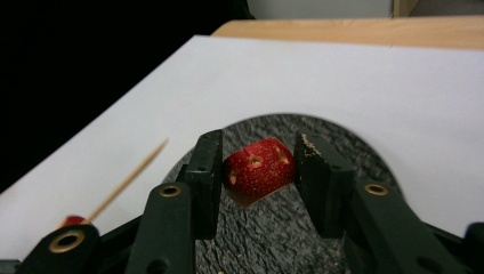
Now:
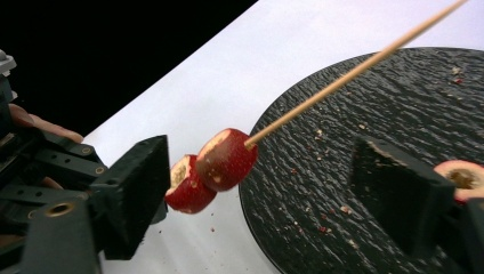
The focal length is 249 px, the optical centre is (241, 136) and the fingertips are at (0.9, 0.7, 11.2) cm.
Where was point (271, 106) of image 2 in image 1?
[181, 160]
